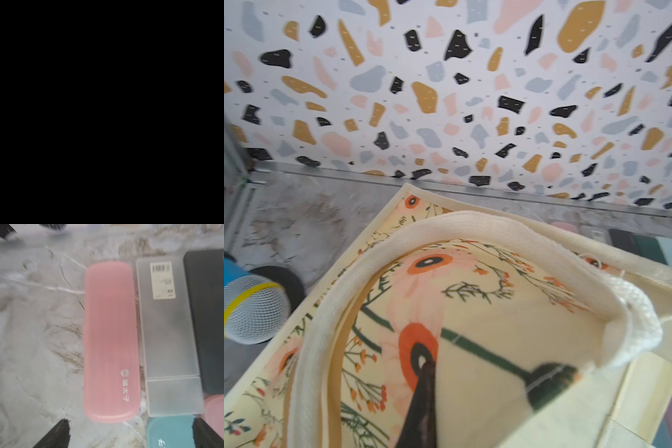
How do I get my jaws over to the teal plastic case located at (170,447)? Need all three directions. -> Right: 47 millimeters, down: 100 millimeters, forward: 47 millimeters.
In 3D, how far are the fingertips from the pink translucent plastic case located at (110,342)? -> 128 millimeters.
